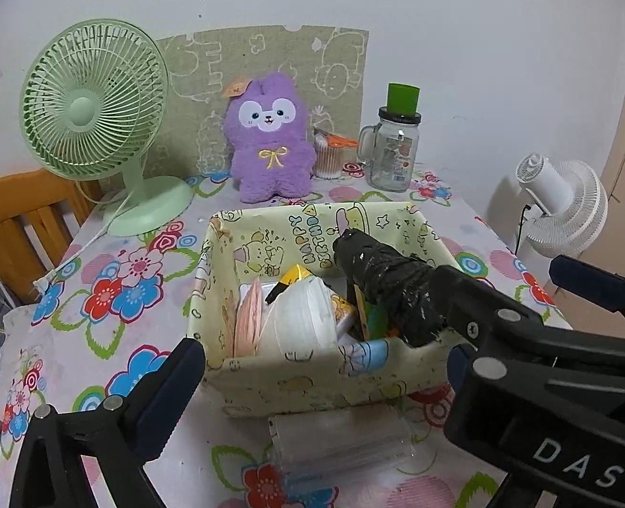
**Looking at this photo, is the spot at [543, 252] or the spot at [459, 221] farther from where the picture was taken? Answer in JSON.**
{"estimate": "spot at [543, 252]"}

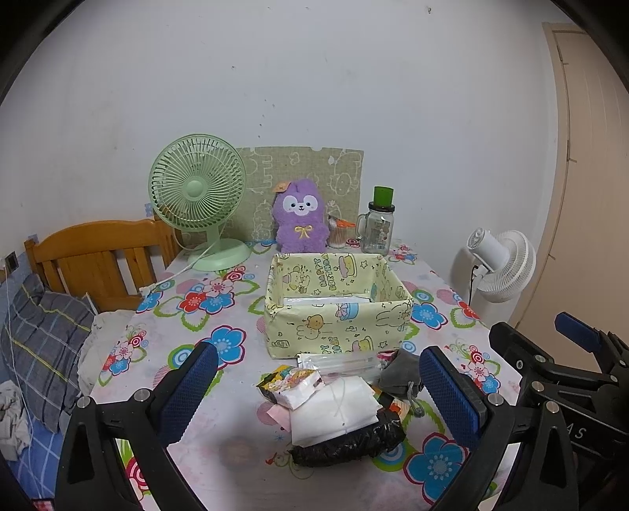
**Looking at this photo, is the spot at [240, 452] or the spot at [416, 308] farther from where the picture was taken? Answer in JSON.**
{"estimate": "spot at [416, 308]"}

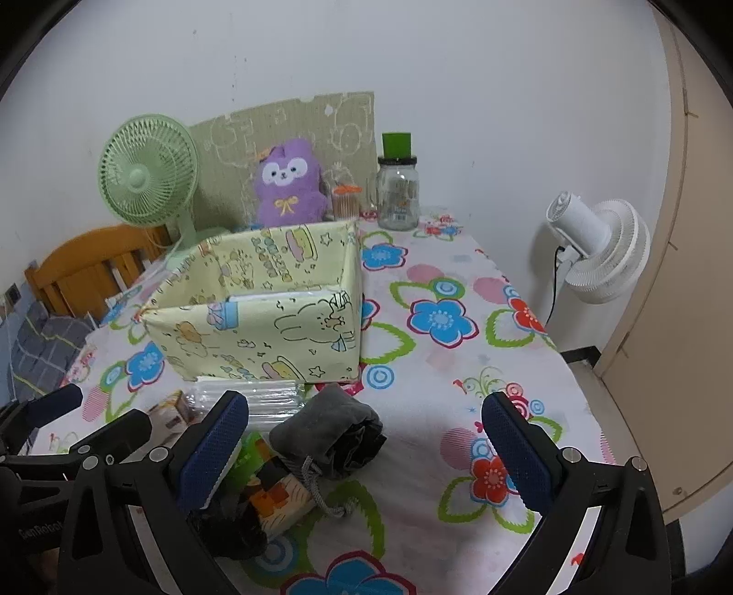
**Looking at this photo, is the spot at [558, 316] or the spot at [319, 135] farther from where the picture was taken? Answer in JSON.**
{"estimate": "spot at [558, 316]"}

